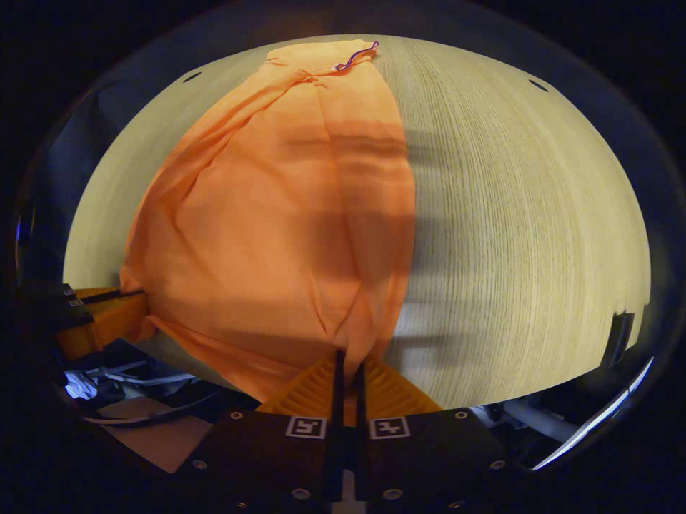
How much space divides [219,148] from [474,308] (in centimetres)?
24.6

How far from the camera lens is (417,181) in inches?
5.62

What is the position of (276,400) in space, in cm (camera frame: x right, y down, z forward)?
(-3.0, 7.2, 8.0)

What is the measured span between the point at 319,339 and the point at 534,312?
14.8 cm

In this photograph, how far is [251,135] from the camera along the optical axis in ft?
0.526

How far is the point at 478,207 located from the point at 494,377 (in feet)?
0.438

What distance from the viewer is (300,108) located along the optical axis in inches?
6.39

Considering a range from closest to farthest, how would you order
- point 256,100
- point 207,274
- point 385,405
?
point 385,405, point 207,274, point 256,100

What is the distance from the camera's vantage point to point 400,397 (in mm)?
82

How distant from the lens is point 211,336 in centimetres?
13.6

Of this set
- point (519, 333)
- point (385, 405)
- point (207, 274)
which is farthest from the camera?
point (207, 274)

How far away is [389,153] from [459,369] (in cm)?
17.0

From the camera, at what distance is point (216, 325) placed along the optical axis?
136 mm

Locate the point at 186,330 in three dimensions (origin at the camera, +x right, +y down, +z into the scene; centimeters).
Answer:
(-12.2, 6.3, 13.9)

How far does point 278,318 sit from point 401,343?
7.6cm

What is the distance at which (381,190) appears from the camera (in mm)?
136

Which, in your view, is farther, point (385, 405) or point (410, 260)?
point (410, 260)

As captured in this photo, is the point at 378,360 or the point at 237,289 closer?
the point at 378,360

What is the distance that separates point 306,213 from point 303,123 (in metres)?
0.095

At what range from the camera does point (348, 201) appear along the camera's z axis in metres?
0.136

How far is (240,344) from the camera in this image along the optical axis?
5.24 inches

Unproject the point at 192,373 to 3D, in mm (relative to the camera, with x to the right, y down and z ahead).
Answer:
(-134, 115, 144)

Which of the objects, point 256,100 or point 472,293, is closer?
point 472,293
